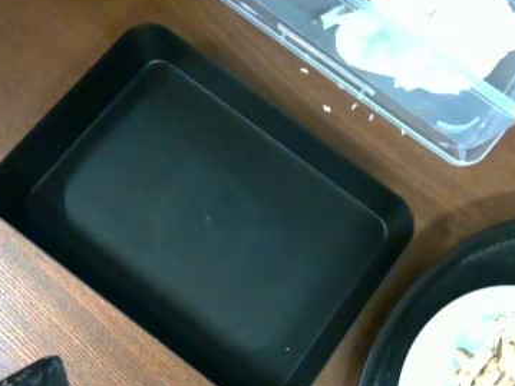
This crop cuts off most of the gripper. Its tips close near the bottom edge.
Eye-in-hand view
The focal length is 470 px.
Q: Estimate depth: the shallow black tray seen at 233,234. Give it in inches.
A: 14.7
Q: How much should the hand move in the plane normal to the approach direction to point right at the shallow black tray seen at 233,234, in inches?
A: left by 2.1; down by 4.2
